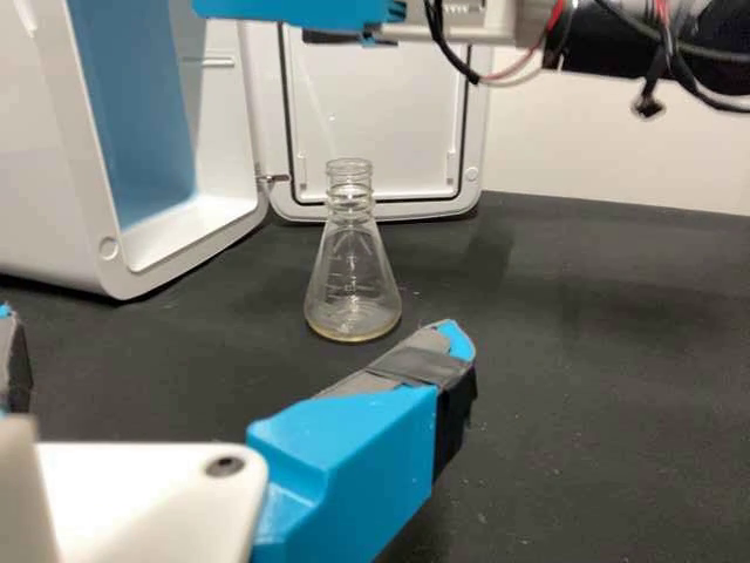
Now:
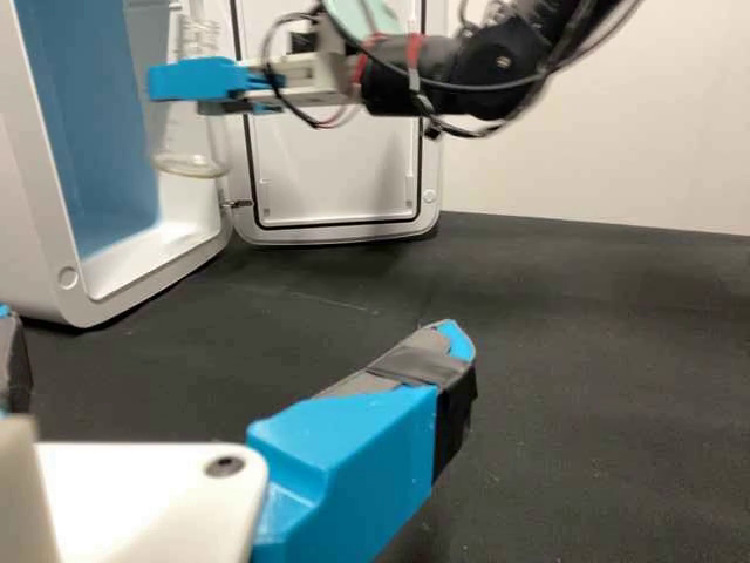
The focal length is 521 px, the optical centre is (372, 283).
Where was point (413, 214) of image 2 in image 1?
[453, 192]
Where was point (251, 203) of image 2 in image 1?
[288, 178]
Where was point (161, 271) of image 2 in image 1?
[198, 245]
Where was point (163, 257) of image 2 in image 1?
[200, 230]
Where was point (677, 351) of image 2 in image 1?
[737, 344]
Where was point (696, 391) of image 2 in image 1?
out of view
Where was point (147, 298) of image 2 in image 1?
[184, 271]
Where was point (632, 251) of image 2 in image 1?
[685, 237]
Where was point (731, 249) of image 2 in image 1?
out of view
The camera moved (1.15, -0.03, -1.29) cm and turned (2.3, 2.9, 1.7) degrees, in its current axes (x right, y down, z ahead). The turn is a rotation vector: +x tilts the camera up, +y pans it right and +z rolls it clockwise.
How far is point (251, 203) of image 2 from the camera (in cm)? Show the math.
Same point in image 1: (288, 178)
Lens distortion: small
Corrected for the turn = (288, 178) rotated by (-2.3, -2.9, -1.7) degrees = (259, 202)
Parallax in x = 259 − 251 = 8 px, too small to triangulate
Estimated depth ≈ 65.8 cm
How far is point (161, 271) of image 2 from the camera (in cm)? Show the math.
Same point in image 1: (198, 245)
Lens distortion: small
Corrected for the turn = (198, 245) rotated by (-2.3, -2.9, -1.7) degrees = (168, 271)
Parallax in x = 168 − 161 = 7 px, too small to triangulate
Estimated depth ≈ 55.0 cm
